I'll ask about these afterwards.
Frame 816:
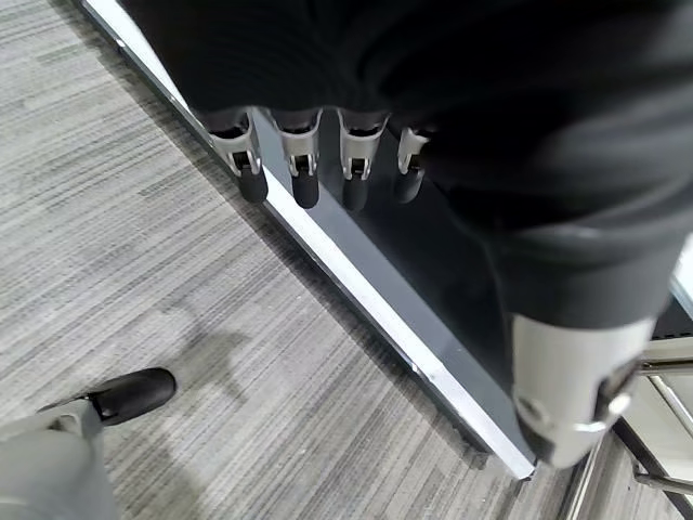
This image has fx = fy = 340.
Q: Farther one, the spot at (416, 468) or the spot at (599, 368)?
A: The spot at (416, 468).
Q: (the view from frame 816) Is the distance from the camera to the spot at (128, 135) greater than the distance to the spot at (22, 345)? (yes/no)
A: Yes.
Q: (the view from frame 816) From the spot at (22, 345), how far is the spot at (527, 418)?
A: The distance is about 66.1 centimetres.
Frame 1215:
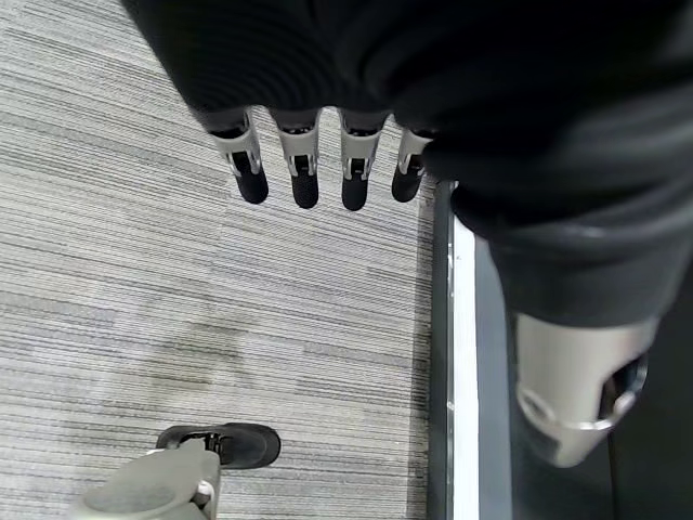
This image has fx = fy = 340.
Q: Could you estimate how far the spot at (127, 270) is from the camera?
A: Roughly 56.5 centimetres from the viewpoint.
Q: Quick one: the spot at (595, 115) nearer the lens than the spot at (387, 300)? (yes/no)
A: Yes.
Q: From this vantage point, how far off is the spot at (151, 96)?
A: 65.3 centimetres.
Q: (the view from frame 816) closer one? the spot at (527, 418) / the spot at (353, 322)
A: It looks like the spot at (527, 418) is nearer.
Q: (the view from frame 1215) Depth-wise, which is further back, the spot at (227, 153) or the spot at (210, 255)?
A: Probably the spot at (210, 255).
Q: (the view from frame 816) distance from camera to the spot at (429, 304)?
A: I'd say 61.9 centimetres.
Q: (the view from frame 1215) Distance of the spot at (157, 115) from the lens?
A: It's 64.8 centimetres away.
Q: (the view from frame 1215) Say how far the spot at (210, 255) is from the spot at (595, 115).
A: Close to 64.3 centimetres.
